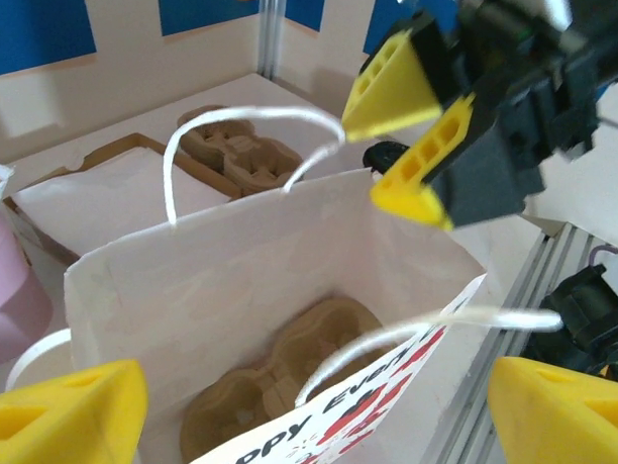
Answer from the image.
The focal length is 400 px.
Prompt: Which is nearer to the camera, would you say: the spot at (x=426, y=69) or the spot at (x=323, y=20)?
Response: The spot at (x=426, y=69)

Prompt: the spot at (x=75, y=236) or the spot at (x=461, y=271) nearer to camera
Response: The spot at (x=461, y=271)

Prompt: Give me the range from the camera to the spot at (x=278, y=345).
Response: Approximately 36.9 cm

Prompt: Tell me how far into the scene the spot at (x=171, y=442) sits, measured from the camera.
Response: Approximately 38.1 cm

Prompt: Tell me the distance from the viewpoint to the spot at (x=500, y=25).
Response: Approximately 17.3 cm

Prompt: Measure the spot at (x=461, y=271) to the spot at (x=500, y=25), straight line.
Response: Approximately 14.4 cm

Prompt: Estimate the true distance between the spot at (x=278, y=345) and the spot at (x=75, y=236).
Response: Approximately 30.5 cm

